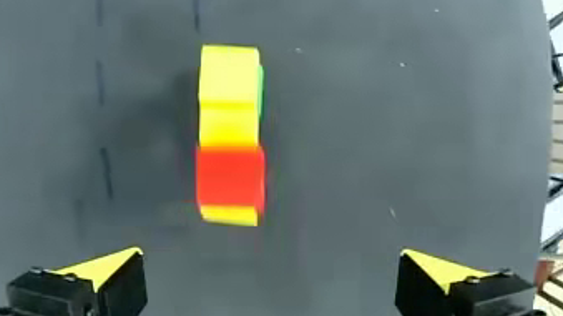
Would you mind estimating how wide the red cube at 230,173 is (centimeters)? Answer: 3.1
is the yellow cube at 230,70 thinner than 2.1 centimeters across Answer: no
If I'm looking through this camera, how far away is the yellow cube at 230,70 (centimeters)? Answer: 18.2
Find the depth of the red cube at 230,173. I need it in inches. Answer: 6.2
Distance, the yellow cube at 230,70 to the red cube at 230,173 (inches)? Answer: 2.2
